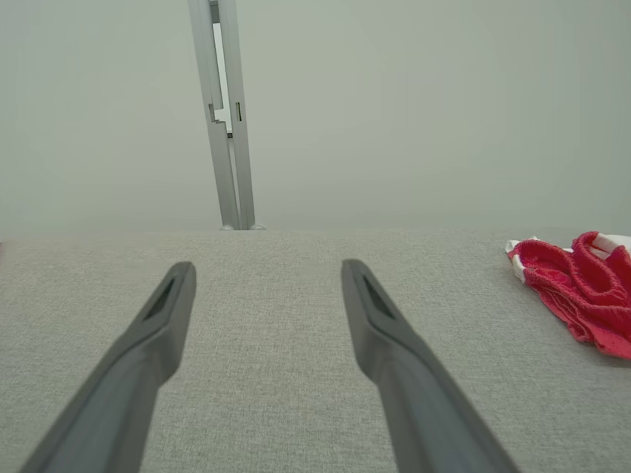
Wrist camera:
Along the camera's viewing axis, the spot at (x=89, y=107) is 69 cm out.
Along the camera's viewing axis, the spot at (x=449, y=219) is 81 cm out.
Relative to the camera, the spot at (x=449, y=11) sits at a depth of 65 cm.
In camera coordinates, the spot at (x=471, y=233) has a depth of 49 cm.
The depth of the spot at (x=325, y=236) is 47 cm.
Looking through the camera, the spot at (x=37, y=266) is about 40 cm away.
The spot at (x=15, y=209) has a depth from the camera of 79 cm.
